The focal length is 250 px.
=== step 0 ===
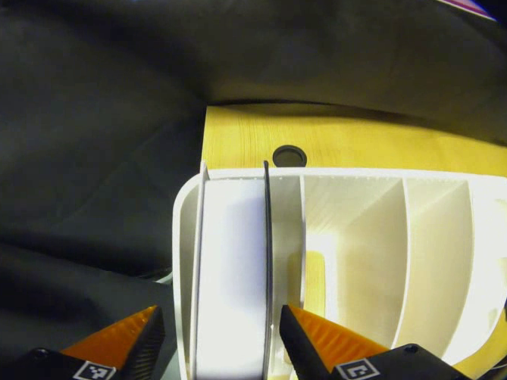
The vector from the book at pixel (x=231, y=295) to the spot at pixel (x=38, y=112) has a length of 28.7 cm.
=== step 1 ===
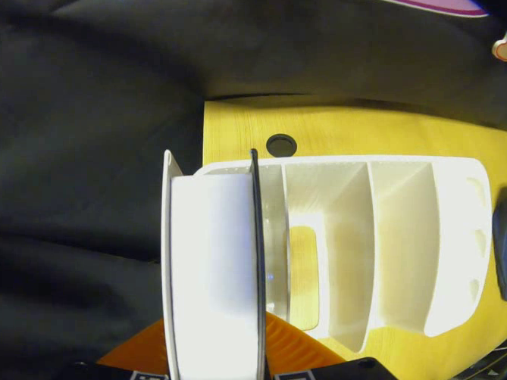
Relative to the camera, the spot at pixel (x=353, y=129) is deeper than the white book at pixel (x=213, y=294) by 33.1 cm.
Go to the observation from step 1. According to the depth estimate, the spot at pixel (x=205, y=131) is 41.4 cm from the camera.
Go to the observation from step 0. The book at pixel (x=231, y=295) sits 10.5 cm from the camera.
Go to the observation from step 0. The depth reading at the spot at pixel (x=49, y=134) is 20.8 cm.
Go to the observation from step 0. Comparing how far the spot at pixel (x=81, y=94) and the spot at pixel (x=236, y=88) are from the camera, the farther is the spot at pixel (x=236, y=88).
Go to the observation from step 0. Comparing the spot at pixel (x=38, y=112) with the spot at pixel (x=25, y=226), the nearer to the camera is the spot at pixel (x=38, y=112).
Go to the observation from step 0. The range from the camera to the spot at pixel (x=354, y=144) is 37.9 cm.
